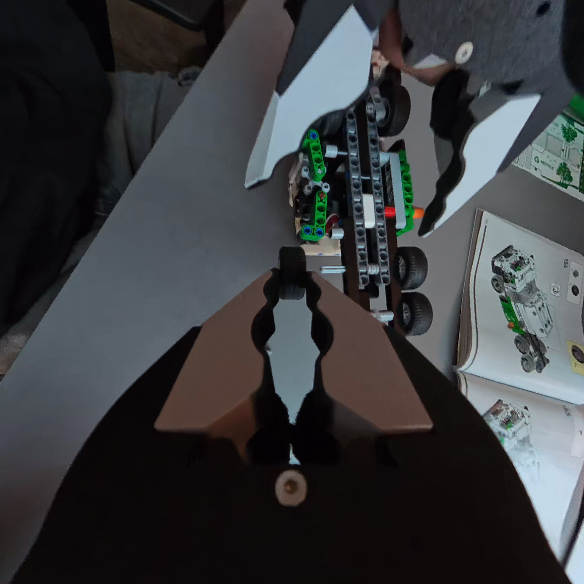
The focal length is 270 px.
**Please tell me the depth of pixel <526, 455> as seen from the camera. Use mm. Just the number.**
277

**Work out whether pixel <210, 305> or pixel <321, 95> is the more distant one.**
pixel <210, 305>

**how far apart pixel <421, 230> and pixel <526, 455>
Use mm. Just the number.**
280

**Find the distance between pixel <421, 230> and the camera. Use mm. Just the number.**
198

**Please estimate how far pixel <210, 305> lies from pixel <321, 95>. Use mm. Just the number.**
171

**is pixel <30, 327> closer than 500 millimeters to the camera
Yes or no?**
Yes.

